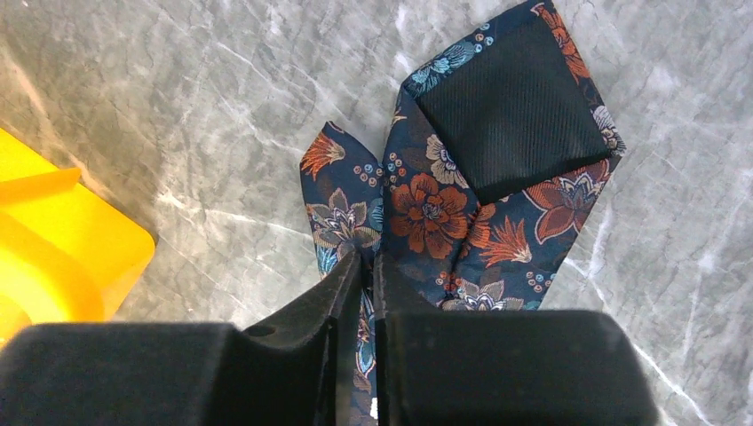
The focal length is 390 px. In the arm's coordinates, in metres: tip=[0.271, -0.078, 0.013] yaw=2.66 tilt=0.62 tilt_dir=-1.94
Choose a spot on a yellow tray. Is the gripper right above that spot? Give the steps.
Yellow tray: pixel (51, 248)
Going straight down, the gripper lands at: (370, 252)
Gap right in the picture ≈ -0.080 m
Gap up in the picture ≈ 0.020 m
Picture right, in the arm's axes = (cos(yaw), sin(yaw)) = (cos(2.66), sin(2.66)) = (-0.886, 0.463)
Picture up, in the arm's axes = (-sin(yaw), cos(yaw)) = (-0.463, -0.886)
Move = gap right · picture right + gap up · picture up = -0.080 · (-0.886, 0.463) + 0.020 · (-0.463, -0.886) = (0.062, -0.055) m
New position = tip + move = (0.271, -0.078) + (0.062, -0.055) = (0.333, -0.133) m
Length of the move = √(0.062² + (-0.055)²) = 0.083 m
Lined up (within 0.02 m)? 0.083 ≥ 0.02, so no
